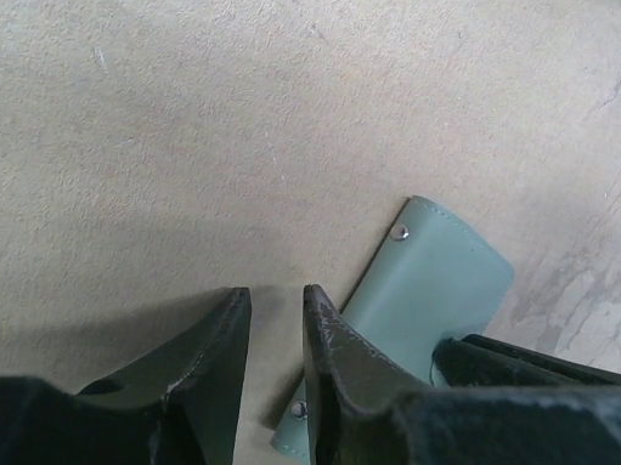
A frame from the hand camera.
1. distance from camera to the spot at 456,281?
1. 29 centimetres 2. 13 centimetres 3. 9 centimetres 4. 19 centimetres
4
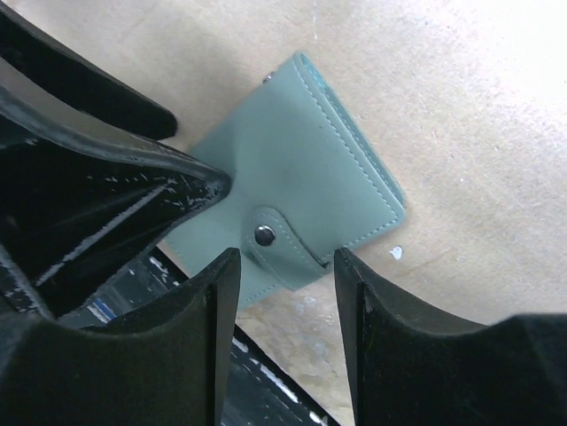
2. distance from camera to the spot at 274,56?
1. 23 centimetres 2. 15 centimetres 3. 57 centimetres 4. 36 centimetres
2
